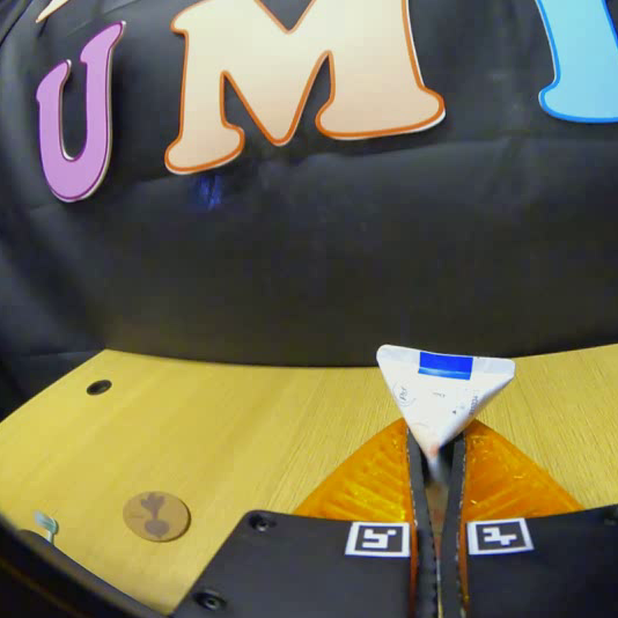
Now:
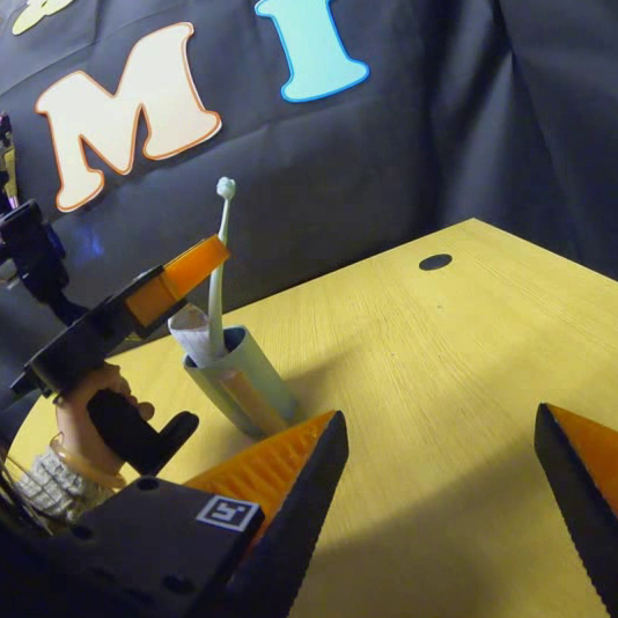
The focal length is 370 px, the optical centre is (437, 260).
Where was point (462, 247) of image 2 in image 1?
out of view
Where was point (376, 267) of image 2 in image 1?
[592, 373]
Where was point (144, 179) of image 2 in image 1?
[304, 161]
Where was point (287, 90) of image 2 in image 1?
[547, 97]
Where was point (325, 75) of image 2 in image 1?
[600, 94]
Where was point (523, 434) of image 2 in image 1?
out of view
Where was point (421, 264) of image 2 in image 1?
out of view
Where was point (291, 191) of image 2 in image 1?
[518, 239]
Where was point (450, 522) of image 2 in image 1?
out of view
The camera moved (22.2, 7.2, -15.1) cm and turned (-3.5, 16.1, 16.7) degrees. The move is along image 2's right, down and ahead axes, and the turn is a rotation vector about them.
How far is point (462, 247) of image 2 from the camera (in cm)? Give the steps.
Same point in image 1: out of view, so can't triangulate
Depth by eye ≈ 60.7 cm
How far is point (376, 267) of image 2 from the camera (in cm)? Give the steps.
Same point in image 1: (592, 373)
Lens distortion: too large to triangulate
Depth by eye ≈ 61.6 cm
